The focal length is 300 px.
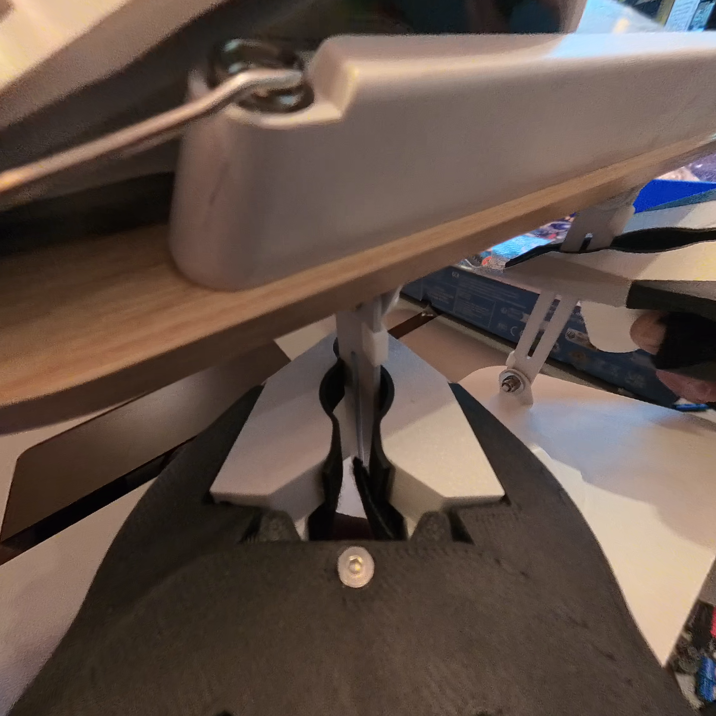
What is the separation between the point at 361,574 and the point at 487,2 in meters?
0.12

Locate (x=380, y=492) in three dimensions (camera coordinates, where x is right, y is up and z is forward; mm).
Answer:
(6, -34, 77)

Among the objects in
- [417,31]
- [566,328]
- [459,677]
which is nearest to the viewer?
[459,677]

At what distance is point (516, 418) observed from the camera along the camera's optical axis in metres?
0.24

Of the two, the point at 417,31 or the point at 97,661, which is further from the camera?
the point at 417,31

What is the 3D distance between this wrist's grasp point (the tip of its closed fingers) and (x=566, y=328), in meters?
0.22

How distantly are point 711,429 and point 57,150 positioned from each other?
0.36 metres

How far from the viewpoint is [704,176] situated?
1.267 ft

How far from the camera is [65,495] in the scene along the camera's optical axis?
0.24 metres

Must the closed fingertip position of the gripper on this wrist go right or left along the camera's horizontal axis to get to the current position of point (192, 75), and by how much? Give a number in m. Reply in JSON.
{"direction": "left", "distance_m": 0.023}

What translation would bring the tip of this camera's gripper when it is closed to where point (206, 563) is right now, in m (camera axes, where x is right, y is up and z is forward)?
(-0.025, -0.050, -0.102)

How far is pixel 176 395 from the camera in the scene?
1.022 feet

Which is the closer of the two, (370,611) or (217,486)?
(370,611)

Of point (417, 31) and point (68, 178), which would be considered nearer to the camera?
point (68, 178)

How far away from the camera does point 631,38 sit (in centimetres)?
6.6

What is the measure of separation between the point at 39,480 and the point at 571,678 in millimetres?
374

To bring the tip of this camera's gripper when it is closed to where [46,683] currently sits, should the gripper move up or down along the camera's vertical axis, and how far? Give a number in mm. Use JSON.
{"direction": "down", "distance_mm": 60}

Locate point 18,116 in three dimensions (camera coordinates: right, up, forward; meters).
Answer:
(-0.041, 0.029, 0.036)

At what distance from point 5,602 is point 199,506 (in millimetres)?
260

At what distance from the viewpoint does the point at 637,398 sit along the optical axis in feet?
0.82

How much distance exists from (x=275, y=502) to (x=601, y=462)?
0.788 ft

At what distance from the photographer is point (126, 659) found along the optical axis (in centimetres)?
4.0

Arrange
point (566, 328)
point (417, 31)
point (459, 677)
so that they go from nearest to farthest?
point (459, 677)
point (417, 31)
point (566, 328)

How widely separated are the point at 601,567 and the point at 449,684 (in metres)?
0.03

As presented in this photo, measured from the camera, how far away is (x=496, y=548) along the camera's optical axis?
0.06m

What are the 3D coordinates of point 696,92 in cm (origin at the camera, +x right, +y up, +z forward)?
(9.1, 7.1, 8.1)

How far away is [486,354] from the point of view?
0.31m
